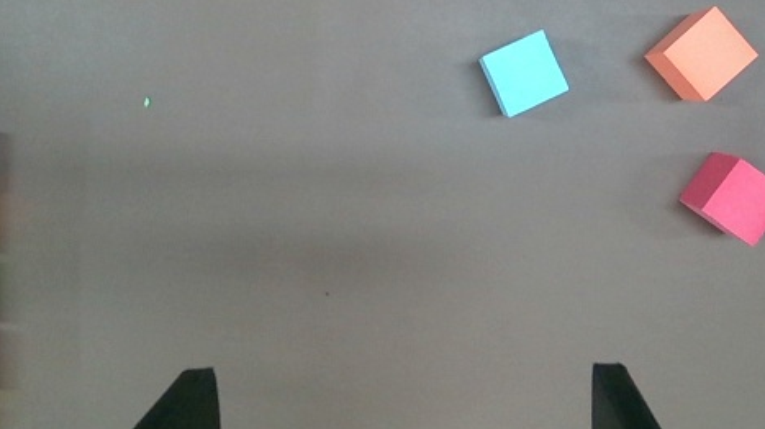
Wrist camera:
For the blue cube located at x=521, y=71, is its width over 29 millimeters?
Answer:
Yes.
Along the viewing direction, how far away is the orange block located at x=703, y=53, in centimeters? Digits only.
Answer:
56.5
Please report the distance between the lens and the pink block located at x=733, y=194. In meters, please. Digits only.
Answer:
0.577
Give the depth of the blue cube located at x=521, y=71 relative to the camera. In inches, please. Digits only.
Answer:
22.3
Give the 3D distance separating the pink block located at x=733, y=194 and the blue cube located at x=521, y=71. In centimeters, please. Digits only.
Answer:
22.4
